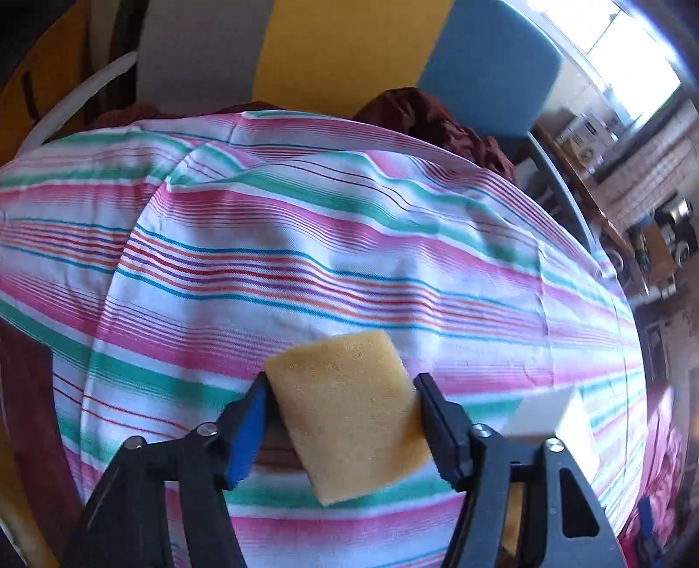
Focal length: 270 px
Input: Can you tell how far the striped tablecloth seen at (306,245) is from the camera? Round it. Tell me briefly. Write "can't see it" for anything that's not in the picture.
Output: Around 0.15 m.
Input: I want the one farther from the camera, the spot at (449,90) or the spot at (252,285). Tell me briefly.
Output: The spot at (449,90) is the more distant one.
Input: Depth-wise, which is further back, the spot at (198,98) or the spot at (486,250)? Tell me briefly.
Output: the spot at (198,98)
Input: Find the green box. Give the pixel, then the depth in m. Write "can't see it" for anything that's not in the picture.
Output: can't see it
